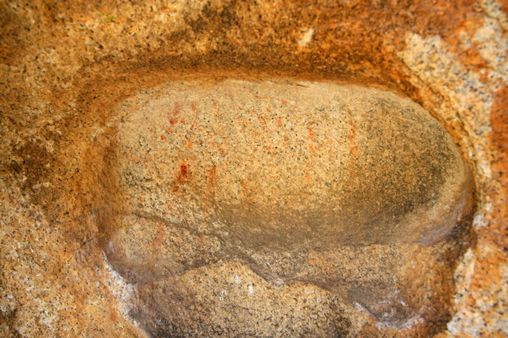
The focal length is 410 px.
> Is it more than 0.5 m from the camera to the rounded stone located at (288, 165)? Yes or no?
yes
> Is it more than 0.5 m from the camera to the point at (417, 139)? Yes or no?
yes
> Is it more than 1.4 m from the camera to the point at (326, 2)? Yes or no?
no
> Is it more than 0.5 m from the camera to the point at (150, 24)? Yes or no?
yes
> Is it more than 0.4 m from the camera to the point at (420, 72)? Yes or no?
yes
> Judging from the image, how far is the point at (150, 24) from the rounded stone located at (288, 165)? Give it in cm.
39.5 cm
